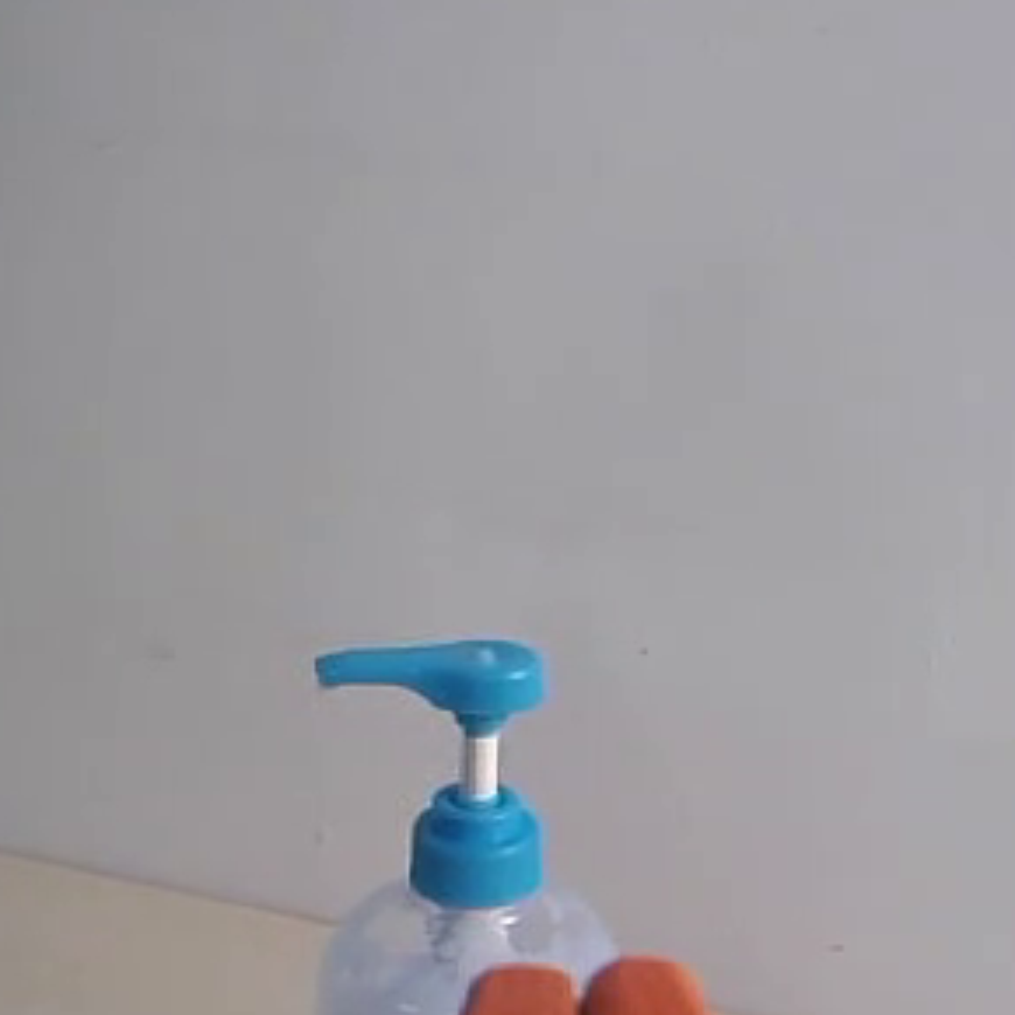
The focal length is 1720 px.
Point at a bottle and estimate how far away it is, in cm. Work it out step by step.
Pixel: (474, 908)
Edges: (341, 929), (603, 929)
Apparent size = 603 - 341 = 262 px
Real size: about 7.4 cm
Depth = focal length * real size / apparent size = 1720 * 7.4 / 262 = 48.6 cm
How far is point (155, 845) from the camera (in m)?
0.86
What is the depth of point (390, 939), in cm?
46.8
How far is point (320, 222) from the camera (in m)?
0.71
